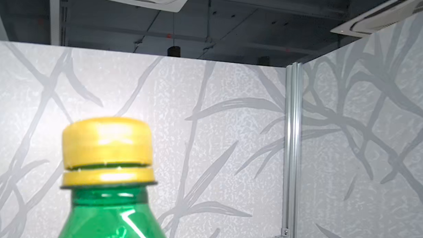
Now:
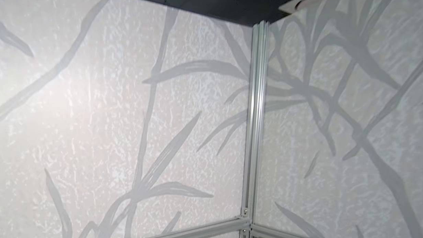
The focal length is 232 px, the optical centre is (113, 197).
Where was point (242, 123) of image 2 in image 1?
[279, 150]
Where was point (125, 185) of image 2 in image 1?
[169, 203]
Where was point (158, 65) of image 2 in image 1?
[198, 105]
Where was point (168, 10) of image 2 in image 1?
[207, 63]
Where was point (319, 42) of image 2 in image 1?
[350, 79]
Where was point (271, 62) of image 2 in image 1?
[305, 96]
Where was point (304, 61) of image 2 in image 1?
[336, 95]
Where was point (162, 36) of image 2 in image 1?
[202, 83]
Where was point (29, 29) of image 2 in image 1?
[101, 88]
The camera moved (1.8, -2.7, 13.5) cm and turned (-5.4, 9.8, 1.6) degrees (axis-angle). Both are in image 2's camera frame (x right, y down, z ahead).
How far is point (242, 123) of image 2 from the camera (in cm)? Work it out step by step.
Match in image 1: (279, 150)
Lens distortion: small, but non-square pixels can throw off triangulation
Depth by eye ≈ 73.1 cm
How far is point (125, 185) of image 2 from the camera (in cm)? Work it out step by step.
Match in image 1: (169, 203)
Lens distortion: small
With the camera's turn undone = (169, 203) rotated by (5.4, -9.8, -1.6) degrees = (128, 180)
Shift in y = 180 − 185 = -5 px, too small to triangulate
Depth by eye ≈ 59.5 cm
